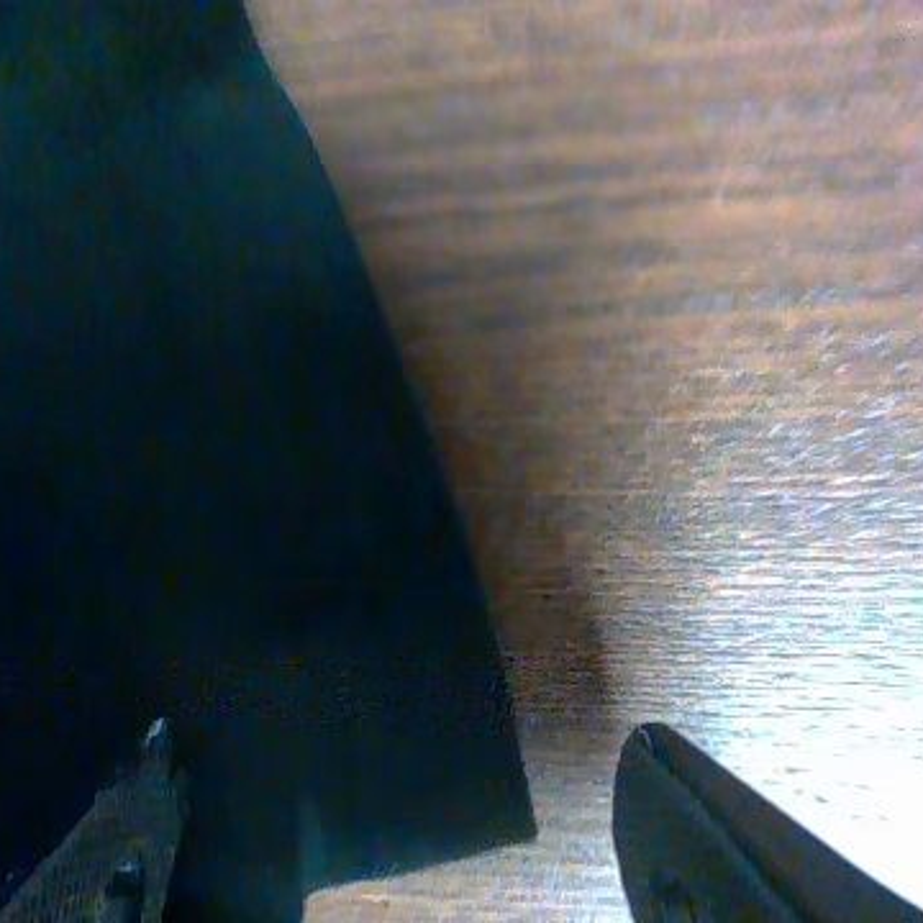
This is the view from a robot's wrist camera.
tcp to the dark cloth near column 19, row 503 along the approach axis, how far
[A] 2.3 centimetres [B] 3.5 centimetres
[A] 2.3 centimetres

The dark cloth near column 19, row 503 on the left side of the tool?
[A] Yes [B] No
[A] Yes

